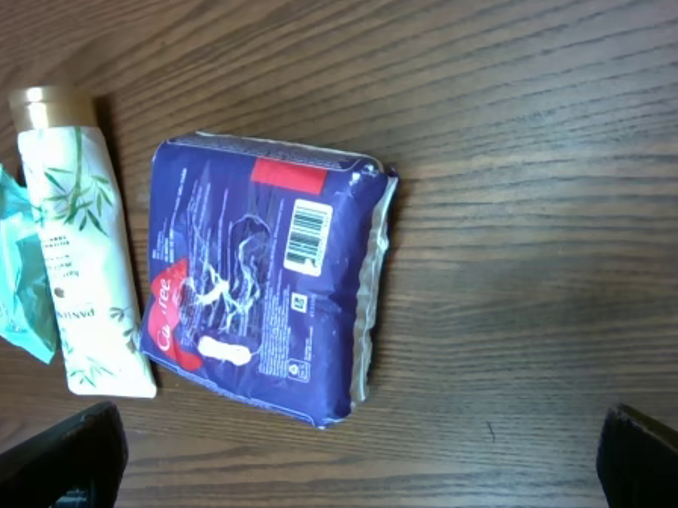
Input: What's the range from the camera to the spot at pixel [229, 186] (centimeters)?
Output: 24 cm
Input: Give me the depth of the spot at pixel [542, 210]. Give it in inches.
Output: 9 in
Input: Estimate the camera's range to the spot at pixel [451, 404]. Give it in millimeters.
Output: 265 mm
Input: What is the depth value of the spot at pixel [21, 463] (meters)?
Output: 0.07 m
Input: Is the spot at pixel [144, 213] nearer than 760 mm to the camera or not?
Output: Yes
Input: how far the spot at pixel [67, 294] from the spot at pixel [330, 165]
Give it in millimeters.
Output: 219 mm
